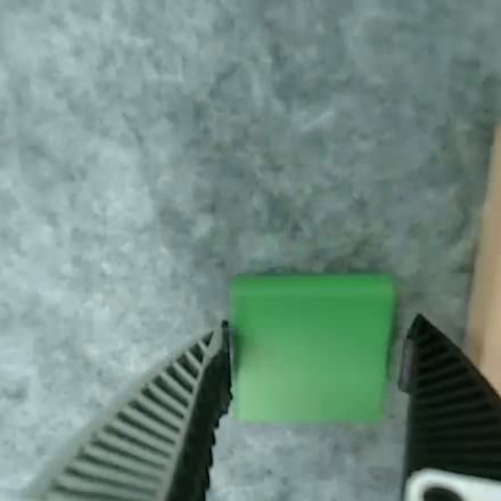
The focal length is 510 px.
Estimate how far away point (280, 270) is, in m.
0.12
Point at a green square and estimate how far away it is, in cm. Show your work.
Location: (311, 333)
Endpoints: (235, 347), (387, 347)
Size in the image = 387 - 235 = 152 px
True size ≈ 3.5 cm
Depth = focal length × true size / size in the image = 510 × 3.5 / 152 = 11.7 cm
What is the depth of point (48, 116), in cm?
10.5
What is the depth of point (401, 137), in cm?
10.9
